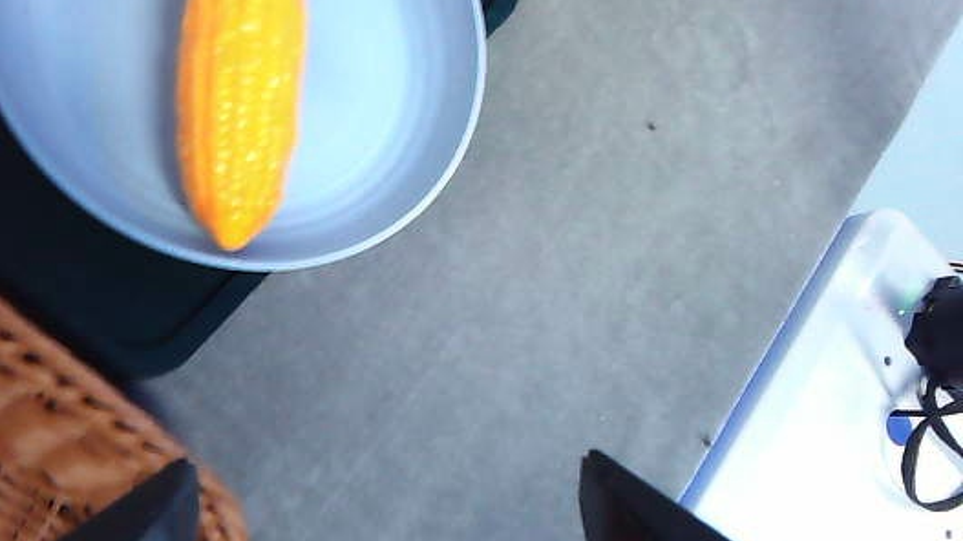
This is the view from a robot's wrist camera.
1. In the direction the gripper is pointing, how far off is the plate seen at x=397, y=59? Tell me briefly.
Estimated 11.0 in.
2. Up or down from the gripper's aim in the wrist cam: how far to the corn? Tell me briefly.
Should be 1.6 in up.
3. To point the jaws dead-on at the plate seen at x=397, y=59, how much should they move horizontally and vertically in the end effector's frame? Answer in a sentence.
It's 0.1 in right and 1.3 in up.
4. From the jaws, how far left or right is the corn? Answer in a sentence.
My estimate is 2.2 in left.
